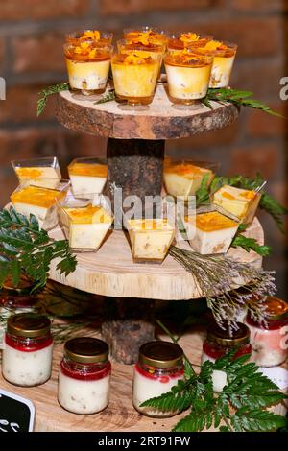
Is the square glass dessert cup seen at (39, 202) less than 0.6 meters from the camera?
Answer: No.
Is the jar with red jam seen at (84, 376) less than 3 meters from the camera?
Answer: Yes.
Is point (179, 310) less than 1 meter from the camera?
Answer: No.
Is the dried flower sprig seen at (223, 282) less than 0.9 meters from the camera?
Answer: No.
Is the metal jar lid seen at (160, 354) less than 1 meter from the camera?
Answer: No.
